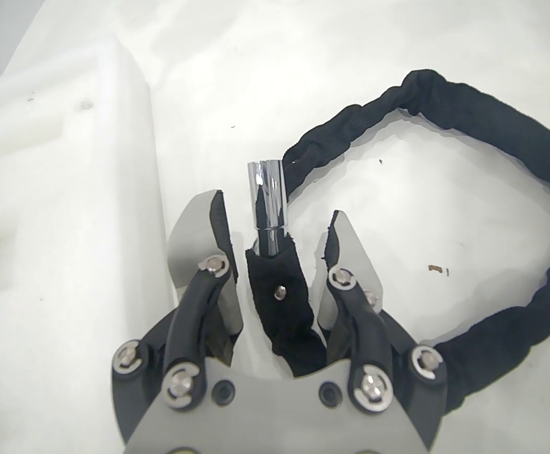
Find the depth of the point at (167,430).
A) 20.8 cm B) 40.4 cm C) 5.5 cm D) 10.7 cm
C
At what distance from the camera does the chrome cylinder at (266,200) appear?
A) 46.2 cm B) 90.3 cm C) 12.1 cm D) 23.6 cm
C
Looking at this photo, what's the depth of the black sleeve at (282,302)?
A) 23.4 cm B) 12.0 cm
B
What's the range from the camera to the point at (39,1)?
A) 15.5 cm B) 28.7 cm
B
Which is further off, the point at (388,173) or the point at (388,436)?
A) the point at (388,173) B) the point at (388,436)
A
